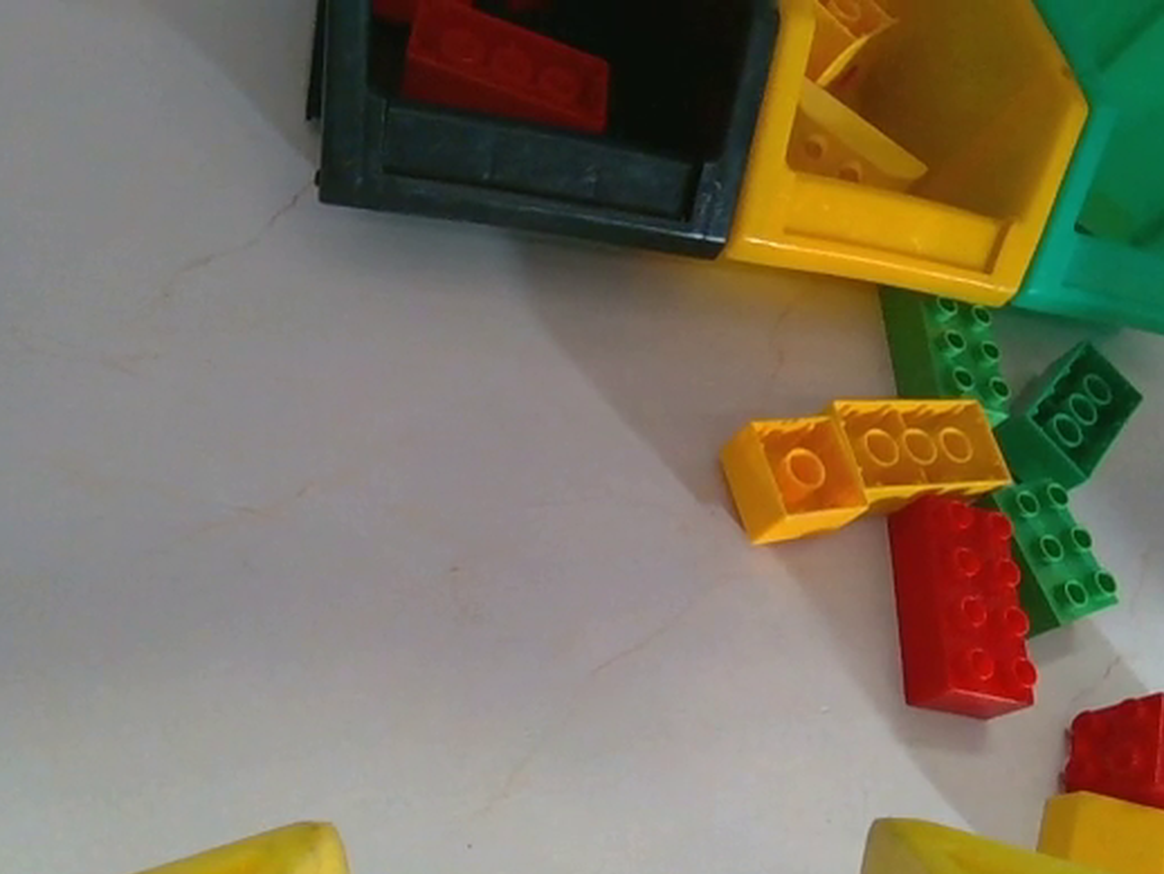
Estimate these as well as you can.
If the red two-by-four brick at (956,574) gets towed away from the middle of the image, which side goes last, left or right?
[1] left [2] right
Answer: 1
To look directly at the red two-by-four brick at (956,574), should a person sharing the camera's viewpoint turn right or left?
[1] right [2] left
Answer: 1
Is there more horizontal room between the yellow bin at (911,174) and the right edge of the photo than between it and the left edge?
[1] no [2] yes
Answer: 1
